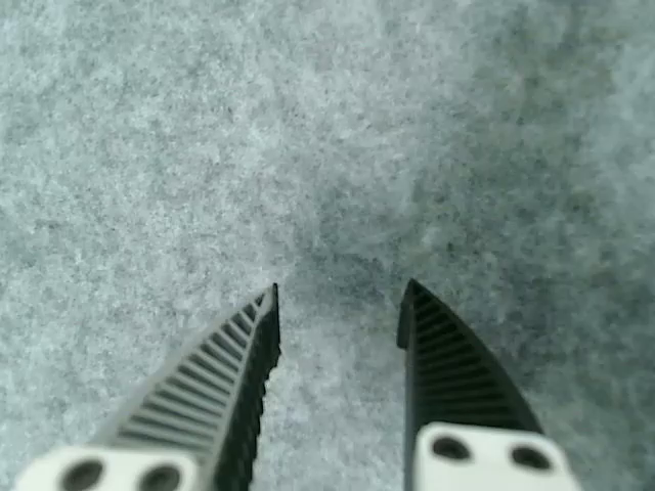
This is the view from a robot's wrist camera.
**What distance is point (541, 232) from the camera at in centimeters? Digits only.**
11.0

**Next: point (474, 380) or point (352, 175), which is closer to the camera?**
point (474, 380)

**What distance is there between point (352, 175) and point (194, 384) in centimeters? Digits only.**
6.3

